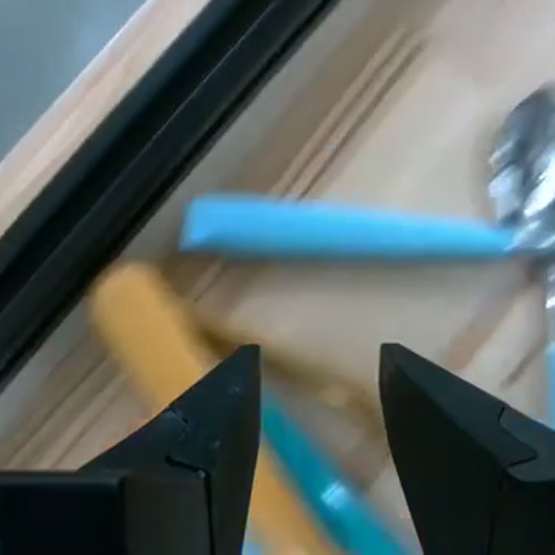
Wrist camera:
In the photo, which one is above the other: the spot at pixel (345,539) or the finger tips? In the photo, the finger tips are above the spot at pixel (345,539).
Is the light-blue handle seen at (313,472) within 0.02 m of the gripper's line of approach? no
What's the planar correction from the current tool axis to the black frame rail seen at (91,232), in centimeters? To line the gripper up with the black frame rail seen at (91,232) in its own frame, it should move 5.7 cm to the left and 2.4 cm up.
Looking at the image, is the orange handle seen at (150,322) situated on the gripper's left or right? From what I can see, left.
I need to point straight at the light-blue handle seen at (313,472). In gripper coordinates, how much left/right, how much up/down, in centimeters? In the gripper's frame, pointing the fingers straight at the light-blue handle seen at (313,472) calls for a shift of 0.1 cm to the left and 3.5 cm down.
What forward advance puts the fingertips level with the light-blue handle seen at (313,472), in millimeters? Still 8 mm.
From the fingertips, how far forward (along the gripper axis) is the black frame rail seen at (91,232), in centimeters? 2.5 cm ahead.
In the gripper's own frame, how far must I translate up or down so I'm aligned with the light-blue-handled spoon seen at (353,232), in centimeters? In the end effector's frame, the vertical correction needed to align with the light-blue-handled spoon seen at (353,232) is 2.3 cm up.
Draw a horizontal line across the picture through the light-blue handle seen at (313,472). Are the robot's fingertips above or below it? The robot's fingertips appear above the light-blue handle seen at (313,472) in the picture.
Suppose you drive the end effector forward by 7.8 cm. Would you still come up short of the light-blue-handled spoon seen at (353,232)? no
